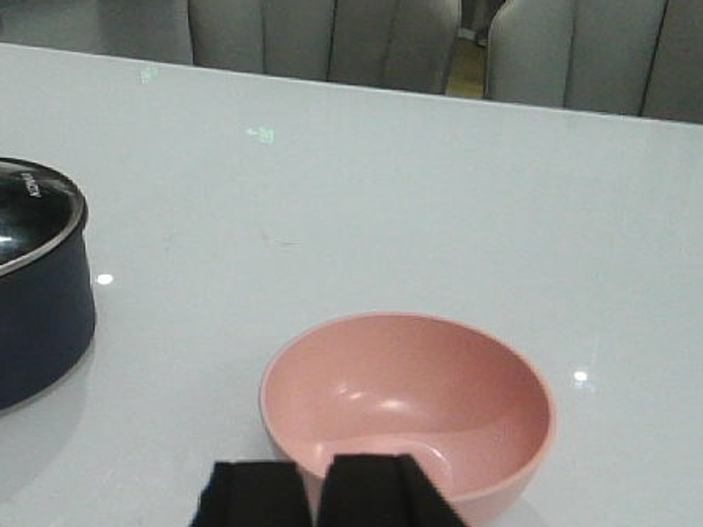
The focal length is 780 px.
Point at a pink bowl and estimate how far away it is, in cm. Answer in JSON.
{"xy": [424, 387], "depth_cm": 41.2}
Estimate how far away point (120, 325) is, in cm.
50.6
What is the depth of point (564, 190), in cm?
67.0
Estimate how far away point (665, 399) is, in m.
0.438
